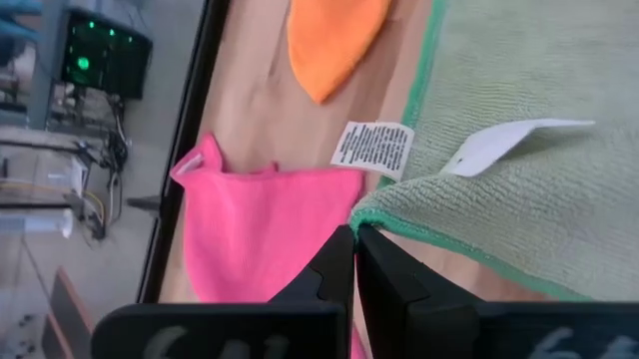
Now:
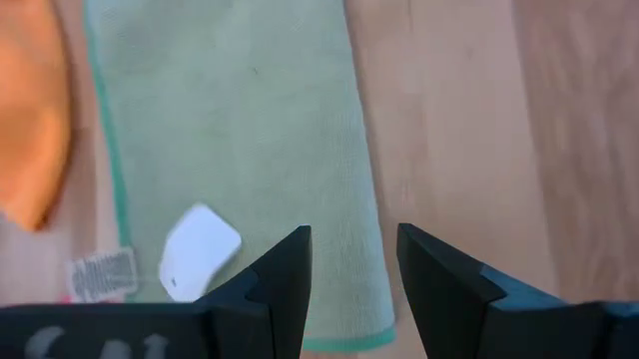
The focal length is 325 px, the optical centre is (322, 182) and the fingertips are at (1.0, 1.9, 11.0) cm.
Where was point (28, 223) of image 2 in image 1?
[316, 96]
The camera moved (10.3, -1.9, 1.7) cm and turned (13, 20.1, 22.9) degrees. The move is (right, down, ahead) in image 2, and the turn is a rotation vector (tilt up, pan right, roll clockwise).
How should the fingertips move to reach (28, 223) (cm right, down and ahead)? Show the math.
Same point in image 1: (316, 96)
Lens distortion: small
Corrected for the turn = (316, 96) rotated by (-13, -20.1, -22.9) degrees = (180, 200)
Shift in x = 180 - 28 = 152 px
Pixels from centre = 180 - 322 = -142 px
Depth = (focal length × move right - pixels from centre × move ahead) / shift = (325 × 10.3 - (-142) × 1.7) / 152 = (3347.5 - (-241.4)) / 152 = 3588.9 / 152 = 23.6 cm
Right of the camera ≈ -21.7 cm
Down from the camera ≈ 3.0 cm
From the fingertips = (right, down, depth) - fingertips = (-21.7, 3.0, 23.6) - (1.0, 1.9, 11.0) = (-22.7, 1.1, 12.6) cm
Between the fingers? no
